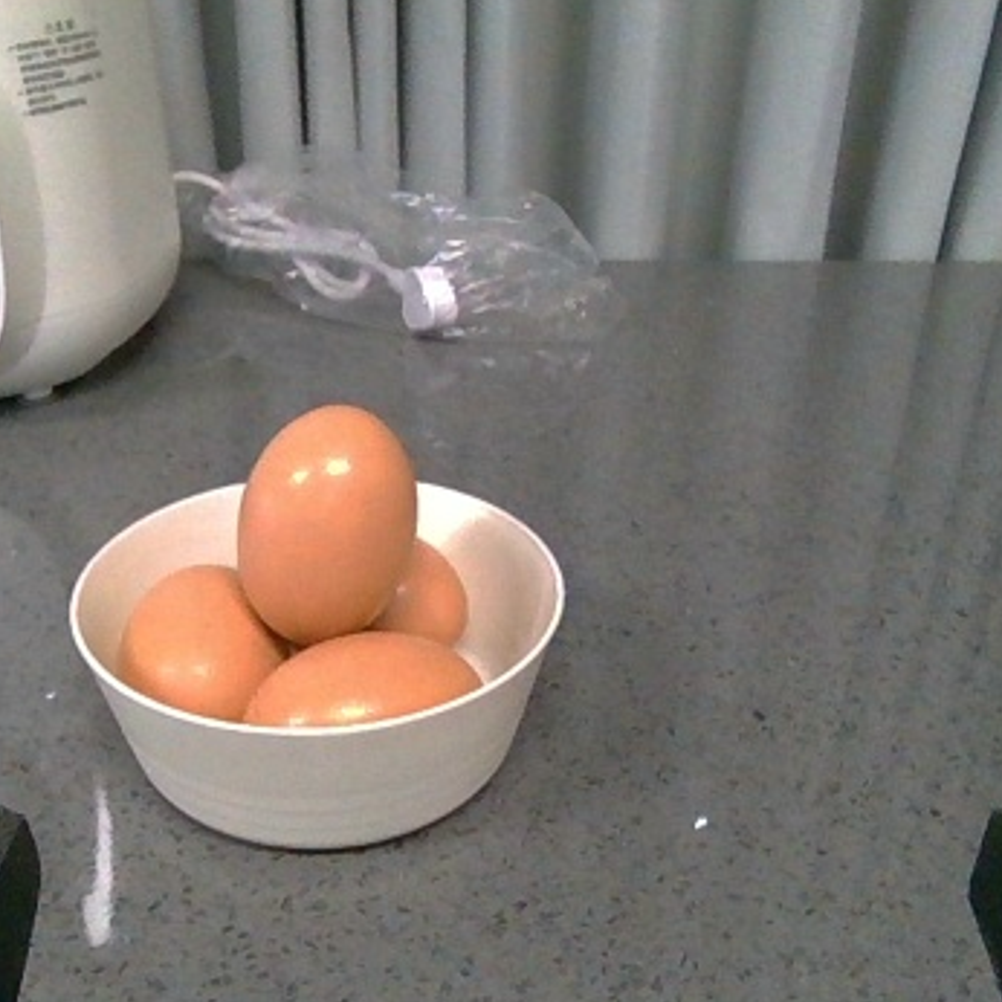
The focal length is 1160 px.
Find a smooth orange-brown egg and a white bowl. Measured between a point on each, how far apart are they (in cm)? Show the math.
Smooth orange-brown egg: at (325, 502), depth ≈ 25.8 cm
White bowl: at (282, 786), depth ≈ 24.4 cm
Gap in the image plane ≈ 6.1 cm
Depth gap = 25.8 - 24.4 = 1.4 cm
Straight-line distance = √(gap in the image plane² + depth gap²) = √(6.1² + 1.4²) = 6.3 cm
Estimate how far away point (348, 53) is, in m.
0.658
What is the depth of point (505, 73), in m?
0.657
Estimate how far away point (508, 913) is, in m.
0.250
